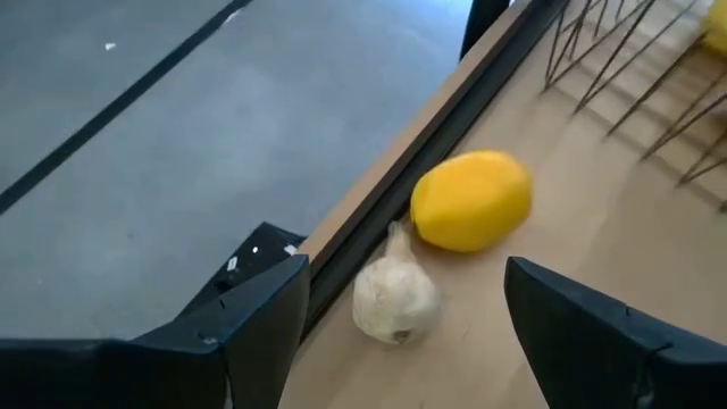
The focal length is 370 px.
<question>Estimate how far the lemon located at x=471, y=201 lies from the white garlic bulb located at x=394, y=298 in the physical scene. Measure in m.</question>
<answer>I'd say 0.06 meters.</answer>
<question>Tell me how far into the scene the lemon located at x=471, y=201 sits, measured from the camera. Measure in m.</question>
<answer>I'd say 0.18 meters.</answer>
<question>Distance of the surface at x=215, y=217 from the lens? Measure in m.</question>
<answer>I'd say 1.18 meters.</answer>
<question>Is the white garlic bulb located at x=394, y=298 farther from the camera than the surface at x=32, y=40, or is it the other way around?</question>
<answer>The farther one is the surface at x=32, y=40.</answer>
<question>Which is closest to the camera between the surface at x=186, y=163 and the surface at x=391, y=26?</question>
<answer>The surface at x=186, y=163 is nearer the lens.</answer>
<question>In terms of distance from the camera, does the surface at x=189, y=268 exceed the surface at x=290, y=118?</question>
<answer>no</answer>
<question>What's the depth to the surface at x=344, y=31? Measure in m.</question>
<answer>The surface at x=344, y=31 sits about 1.47 meters away.</answer>
